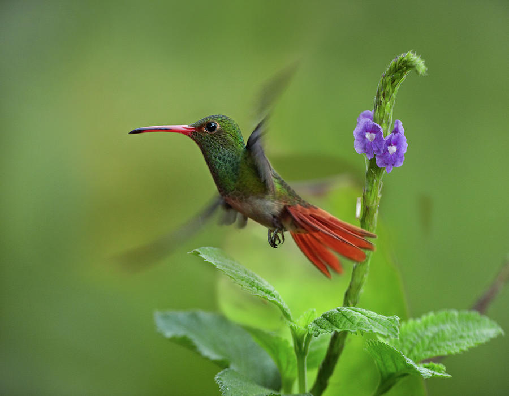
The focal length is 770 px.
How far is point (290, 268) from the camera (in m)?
0.387
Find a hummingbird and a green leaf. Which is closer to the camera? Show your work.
Hummingbird: at (268, 194), depth ≈ 26.2 cm
Green leaf: at (219, 344), depth ≈ 32.6 cm
Compare the depths: 26.2 < 32.6
Closer to the camera: hummingbird
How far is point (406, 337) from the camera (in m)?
0.307
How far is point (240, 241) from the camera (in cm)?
41.0
